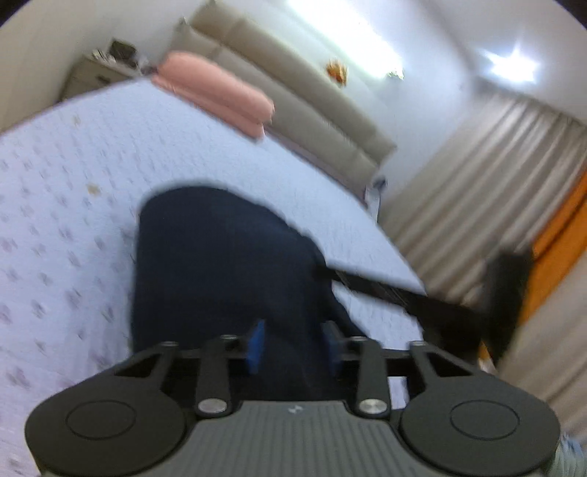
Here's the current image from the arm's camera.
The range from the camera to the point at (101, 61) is 39.6 inches.
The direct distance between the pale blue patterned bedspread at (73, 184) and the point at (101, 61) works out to 62.2 inches.
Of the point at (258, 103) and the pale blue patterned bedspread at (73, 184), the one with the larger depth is the point at (258, 103).
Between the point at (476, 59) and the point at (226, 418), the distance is 122.5 inches.
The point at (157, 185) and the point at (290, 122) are 62.4 inches apart.
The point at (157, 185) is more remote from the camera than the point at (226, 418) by 13.0 inches.
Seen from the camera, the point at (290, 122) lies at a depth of 68.1 inches.
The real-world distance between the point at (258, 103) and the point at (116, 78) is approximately 36.8 inches.
